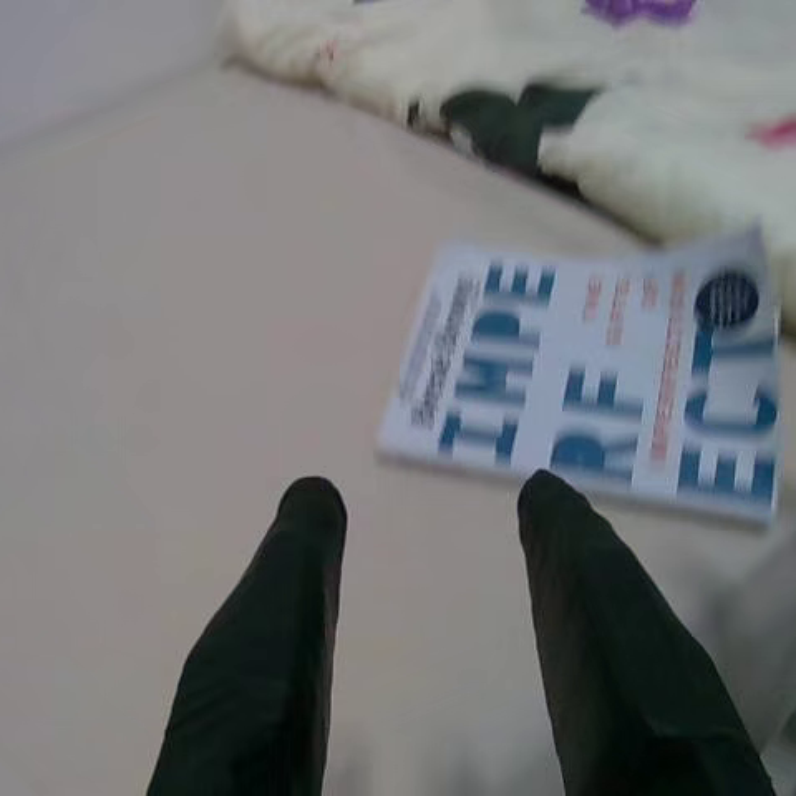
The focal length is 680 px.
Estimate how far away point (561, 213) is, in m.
0.475
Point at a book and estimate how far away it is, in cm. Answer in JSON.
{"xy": [622, 373], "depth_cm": 34.8}
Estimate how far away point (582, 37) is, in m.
0.587
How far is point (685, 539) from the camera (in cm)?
30.4
